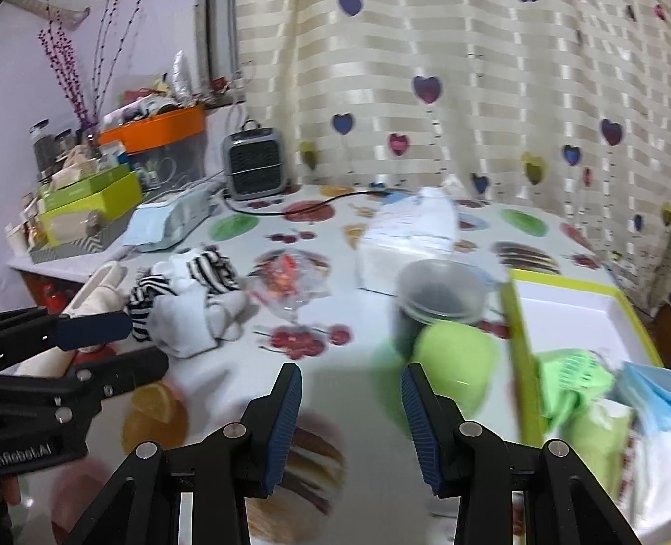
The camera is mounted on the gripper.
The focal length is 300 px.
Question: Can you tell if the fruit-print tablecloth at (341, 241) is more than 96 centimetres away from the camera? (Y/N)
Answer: N

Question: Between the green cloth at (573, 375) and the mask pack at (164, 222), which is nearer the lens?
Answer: green cloth

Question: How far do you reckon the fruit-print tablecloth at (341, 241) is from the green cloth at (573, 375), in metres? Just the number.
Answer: 0.308

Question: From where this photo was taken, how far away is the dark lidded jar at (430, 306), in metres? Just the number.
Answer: 0.194

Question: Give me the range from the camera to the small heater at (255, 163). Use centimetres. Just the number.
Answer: 52.0

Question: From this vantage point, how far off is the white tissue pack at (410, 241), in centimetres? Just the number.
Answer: 26.0

